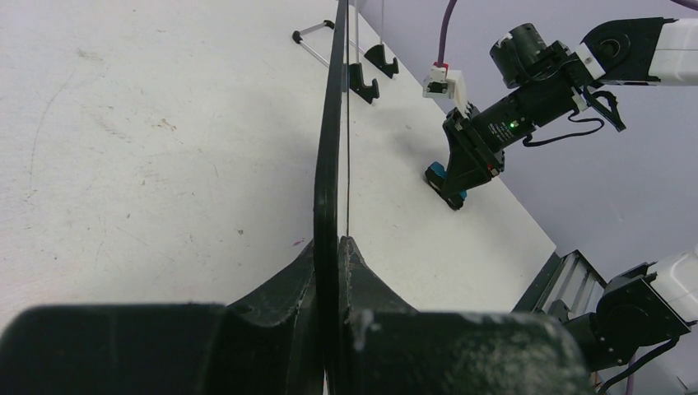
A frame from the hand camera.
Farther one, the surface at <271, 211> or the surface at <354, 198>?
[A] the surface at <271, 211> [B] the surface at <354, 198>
[B] the surface at <354, 198>
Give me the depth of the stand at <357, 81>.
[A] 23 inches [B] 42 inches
[A] 23 inches
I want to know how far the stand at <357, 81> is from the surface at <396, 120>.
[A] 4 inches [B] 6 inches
[A] 4 inches
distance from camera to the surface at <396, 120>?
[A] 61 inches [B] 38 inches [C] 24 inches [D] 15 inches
[C] 24 inches
